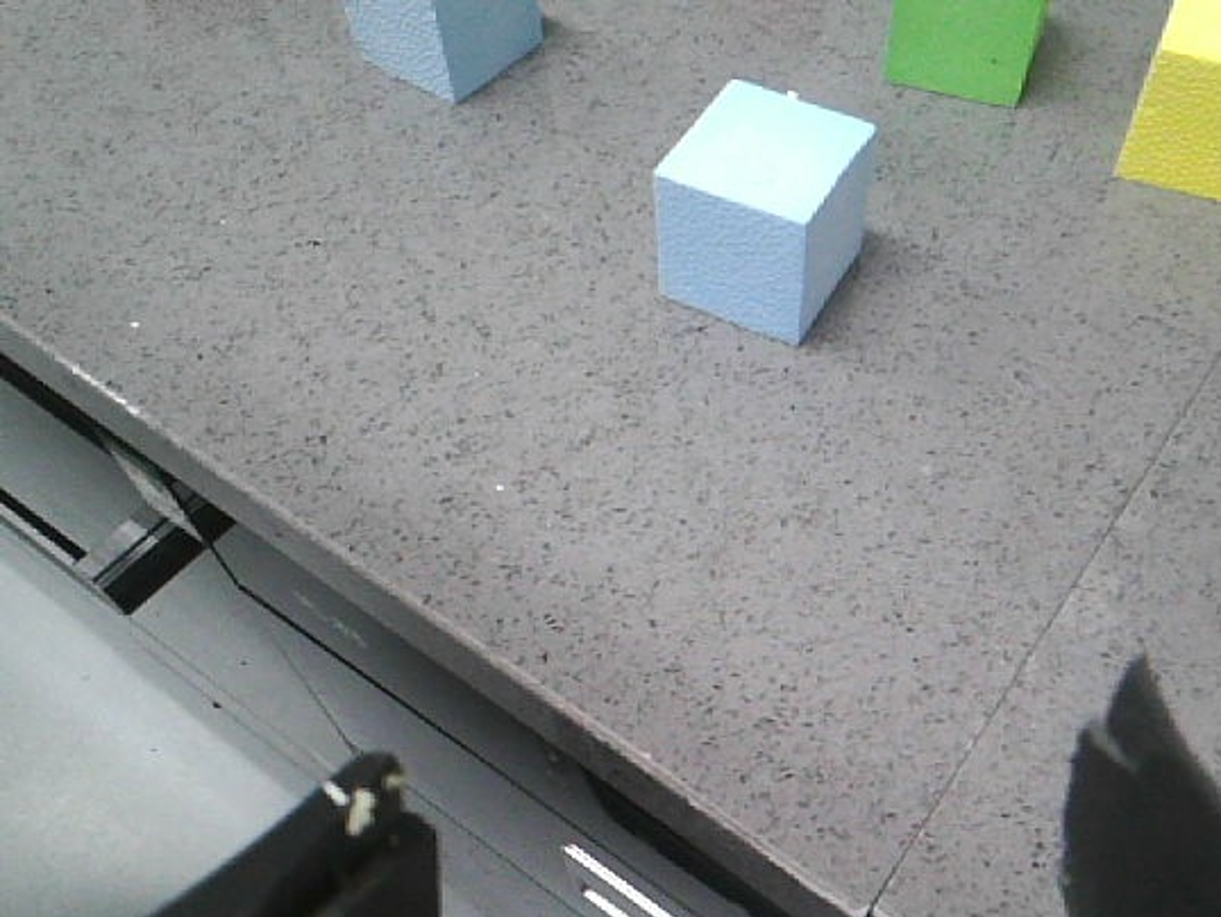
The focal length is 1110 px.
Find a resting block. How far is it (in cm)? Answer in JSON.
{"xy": [763, 180], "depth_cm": 38.2}
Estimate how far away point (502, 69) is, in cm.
51.3
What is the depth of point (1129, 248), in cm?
44.9
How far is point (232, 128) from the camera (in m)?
0.491
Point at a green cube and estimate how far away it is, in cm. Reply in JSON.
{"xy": [949, 46], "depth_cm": 48.5}
